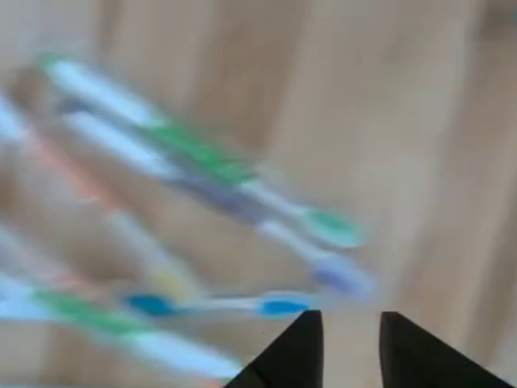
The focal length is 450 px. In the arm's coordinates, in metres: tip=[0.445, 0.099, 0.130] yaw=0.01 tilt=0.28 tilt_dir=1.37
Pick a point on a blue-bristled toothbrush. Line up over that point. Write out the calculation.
Blue-bristled toothbrush: at (338, 273)
Where the gripper would land: (311, 264)
Error right in the picture: about 0.015 m
Error up in the picture: about -0.004 m
Picture right, in the arm's axes = (cos(yaw), sin(yaw)) = (cos(0.01), sin(0.01)) = (1.000, 0.010)
Picture up, in the arm's axes = (-sin(yaw), cos(yaw)) = (-0.010, 1.000)
Move = error right * picture right + error up * picture up = 0.015 * (1.000, 0.010) + (-0.004) * (-0.010, 1.000) = (0.015, -0.004) m
New position = tip + move = (0.445, 0.099) + (0.015, -0.004) = (0.460, 0.095) m
Length of the move = sqrt(0.015^2 + (-0.004)^2) = 0.016 m
Already lined up (within 0.02 m)? 0.016 < 0.02, so yes
